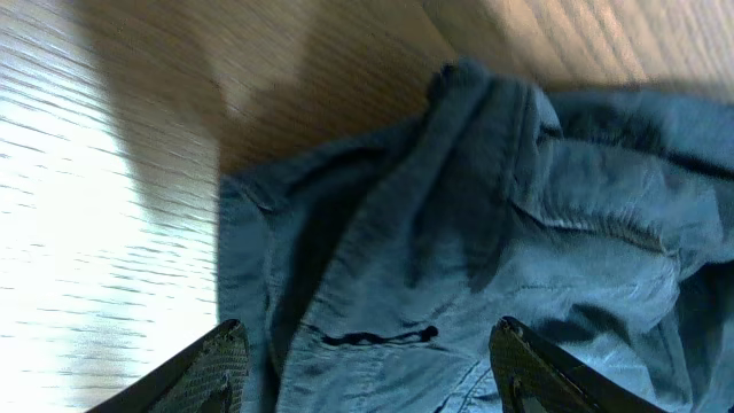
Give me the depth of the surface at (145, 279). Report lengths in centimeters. 13.2
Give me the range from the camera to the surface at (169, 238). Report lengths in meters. 0.129
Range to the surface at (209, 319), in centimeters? 15.1
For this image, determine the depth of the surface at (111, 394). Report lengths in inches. 5.7
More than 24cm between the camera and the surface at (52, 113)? No.
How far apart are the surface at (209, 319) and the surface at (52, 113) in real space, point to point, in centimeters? 9.0
